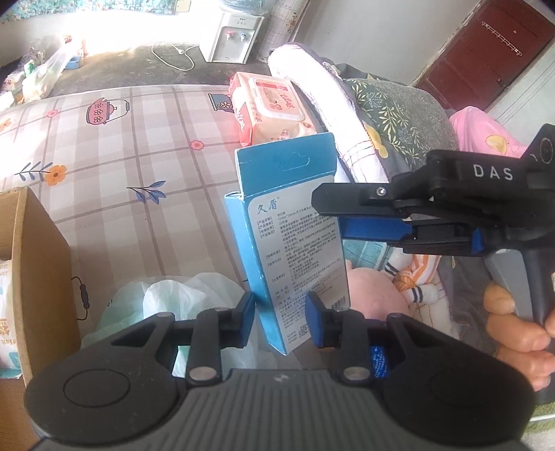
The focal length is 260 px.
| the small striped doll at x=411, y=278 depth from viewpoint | 28.4 cm. |
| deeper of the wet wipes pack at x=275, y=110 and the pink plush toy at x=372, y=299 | The wet wipes pack. |
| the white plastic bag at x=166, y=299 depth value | 15.9 cm. |
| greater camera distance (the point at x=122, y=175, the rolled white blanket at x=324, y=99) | The rolled white blanket at x=324, y=99. |
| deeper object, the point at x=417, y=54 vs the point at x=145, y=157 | The point at x=417, y=54. |
